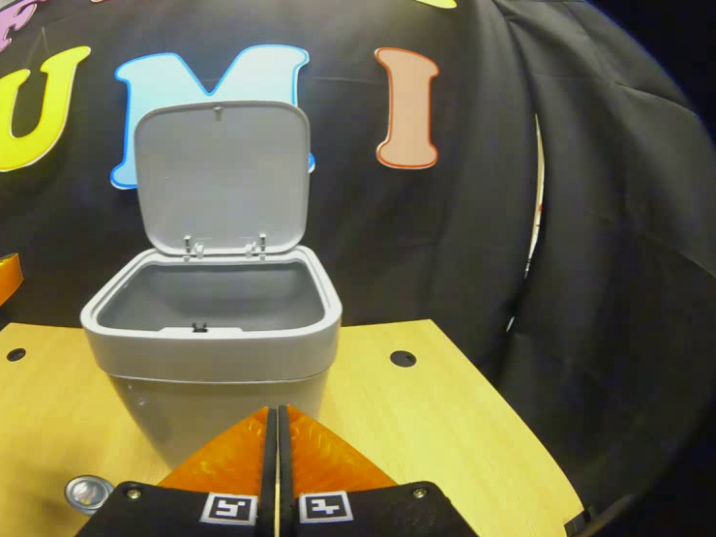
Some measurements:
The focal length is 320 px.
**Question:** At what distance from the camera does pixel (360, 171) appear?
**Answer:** 0.546 m.

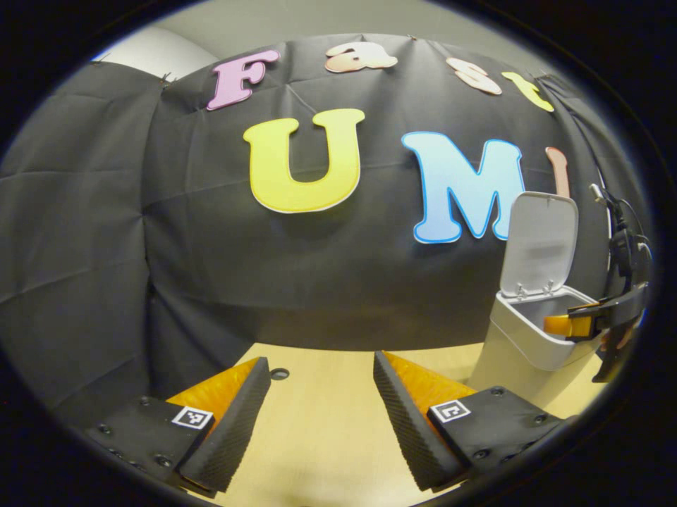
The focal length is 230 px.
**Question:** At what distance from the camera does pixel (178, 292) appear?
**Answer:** 0.661 m.

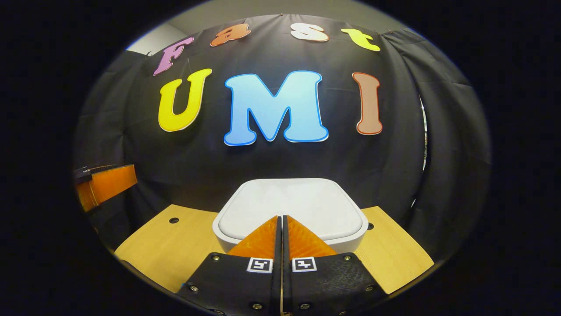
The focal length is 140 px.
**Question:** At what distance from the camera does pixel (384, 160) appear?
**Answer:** 0.492 m.

